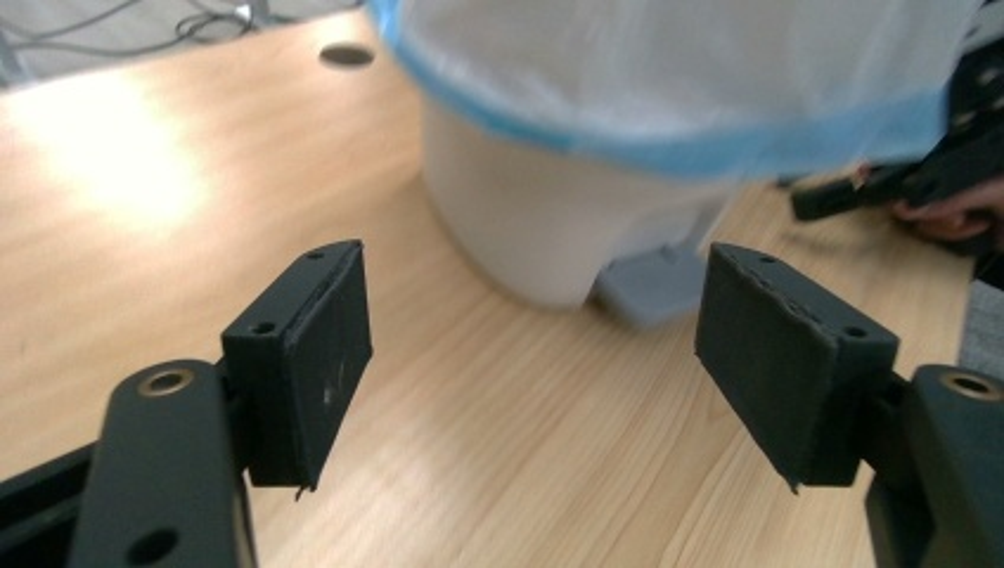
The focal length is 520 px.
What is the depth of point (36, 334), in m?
0.236
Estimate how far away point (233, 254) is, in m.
0.286
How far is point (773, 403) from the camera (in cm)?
8.5
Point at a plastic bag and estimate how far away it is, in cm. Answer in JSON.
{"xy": [739, 88], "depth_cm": 17.0}
